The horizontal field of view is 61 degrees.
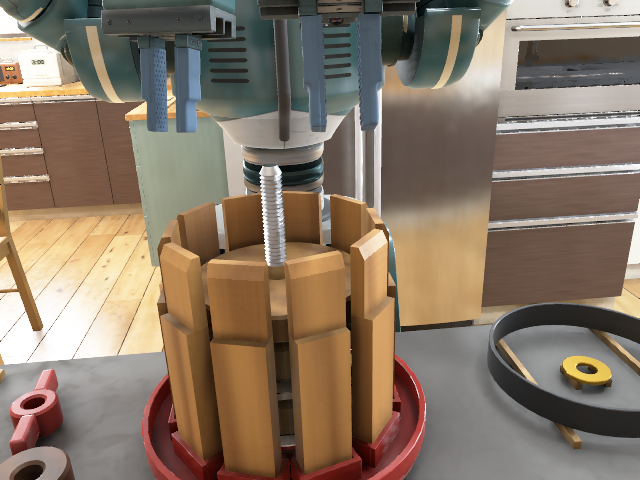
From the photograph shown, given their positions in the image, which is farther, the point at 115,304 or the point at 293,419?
the point at 115,304

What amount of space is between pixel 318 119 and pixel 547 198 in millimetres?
2008

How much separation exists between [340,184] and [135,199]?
7.688ft

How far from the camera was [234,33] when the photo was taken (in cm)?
49.5

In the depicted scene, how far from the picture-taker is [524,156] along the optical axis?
208.3 centimetres

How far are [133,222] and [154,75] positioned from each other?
137.53 inches

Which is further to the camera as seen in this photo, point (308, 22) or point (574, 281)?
point (574, 281)

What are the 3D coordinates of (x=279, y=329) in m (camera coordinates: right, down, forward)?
(-0.026, 0.058, 0.356)

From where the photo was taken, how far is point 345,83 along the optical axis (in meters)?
0.694

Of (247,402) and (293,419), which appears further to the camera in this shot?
(293,419)

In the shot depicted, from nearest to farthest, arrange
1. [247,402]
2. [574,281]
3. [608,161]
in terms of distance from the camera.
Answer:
[247,402]
[608,161]
[574,281]

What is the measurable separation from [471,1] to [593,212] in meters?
1.797

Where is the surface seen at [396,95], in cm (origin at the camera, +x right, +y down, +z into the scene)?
(26.2, -49.6, 187.6)

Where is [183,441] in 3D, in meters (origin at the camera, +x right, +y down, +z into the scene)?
(-0.101, 0.150, 0.406)

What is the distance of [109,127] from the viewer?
3670 millimetres

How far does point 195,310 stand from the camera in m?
0.350

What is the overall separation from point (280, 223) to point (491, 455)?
0.244 m

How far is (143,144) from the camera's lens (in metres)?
2.637

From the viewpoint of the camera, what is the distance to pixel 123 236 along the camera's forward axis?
3543 mm

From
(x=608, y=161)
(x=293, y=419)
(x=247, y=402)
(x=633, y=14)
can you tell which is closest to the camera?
(x=247, y=402)

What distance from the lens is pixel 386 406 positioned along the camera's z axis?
41.1 centimetres

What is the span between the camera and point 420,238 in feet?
6.805

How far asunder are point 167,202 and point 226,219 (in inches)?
94.39
